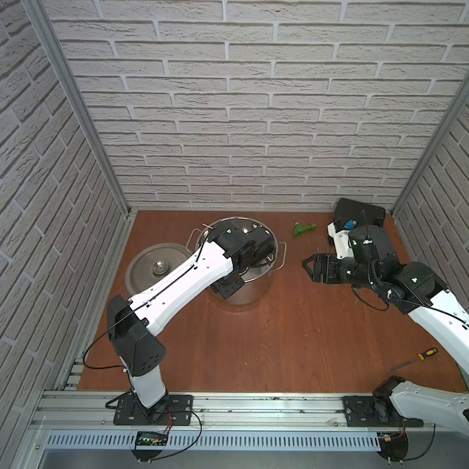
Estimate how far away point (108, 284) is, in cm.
102.0
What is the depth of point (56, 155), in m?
0.813
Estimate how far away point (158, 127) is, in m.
0.974
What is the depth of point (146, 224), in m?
1.189
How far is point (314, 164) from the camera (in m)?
1.091
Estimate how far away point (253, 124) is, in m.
0.968
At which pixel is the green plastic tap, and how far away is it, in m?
(298, 228), 1.155 m
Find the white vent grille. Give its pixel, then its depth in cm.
(123, 441), 71.4 cm
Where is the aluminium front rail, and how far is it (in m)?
(217, 412), 0.772 m
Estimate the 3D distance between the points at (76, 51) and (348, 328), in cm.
115.2
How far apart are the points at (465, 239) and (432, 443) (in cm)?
57.5
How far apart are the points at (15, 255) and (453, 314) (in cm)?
90.3
